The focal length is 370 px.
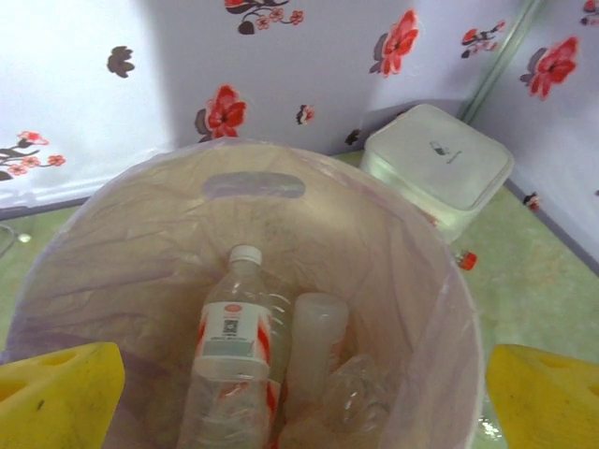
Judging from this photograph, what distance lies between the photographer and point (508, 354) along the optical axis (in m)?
0.081

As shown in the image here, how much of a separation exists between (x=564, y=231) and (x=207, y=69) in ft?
2.512

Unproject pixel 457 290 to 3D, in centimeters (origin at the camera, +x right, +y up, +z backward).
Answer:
(10.2, -4.3, -23.6)

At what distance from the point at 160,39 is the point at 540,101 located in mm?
725

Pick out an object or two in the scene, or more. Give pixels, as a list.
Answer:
- pink-lined bin [140,271]

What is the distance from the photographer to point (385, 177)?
0.647 metres

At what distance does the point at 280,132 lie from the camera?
686 mm

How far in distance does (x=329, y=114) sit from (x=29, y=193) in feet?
1.712

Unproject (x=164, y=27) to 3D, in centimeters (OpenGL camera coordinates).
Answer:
(-17.4, 25.3, -46.9)

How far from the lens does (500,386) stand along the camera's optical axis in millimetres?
84

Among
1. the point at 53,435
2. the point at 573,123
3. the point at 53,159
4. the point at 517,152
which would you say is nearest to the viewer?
the point at 53,435

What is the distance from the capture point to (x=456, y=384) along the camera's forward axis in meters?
0.211

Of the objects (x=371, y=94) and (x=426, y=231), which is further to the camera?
(x=371, y=94)

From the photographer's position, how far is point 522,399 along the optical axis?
7.7cm

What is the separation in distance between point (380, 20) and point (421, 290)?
1.677 ft

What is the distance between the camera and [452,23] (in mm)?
672

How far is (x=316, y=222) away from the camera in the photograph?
1.103ft

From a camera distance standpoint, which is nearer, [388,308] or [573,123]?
[388,308]
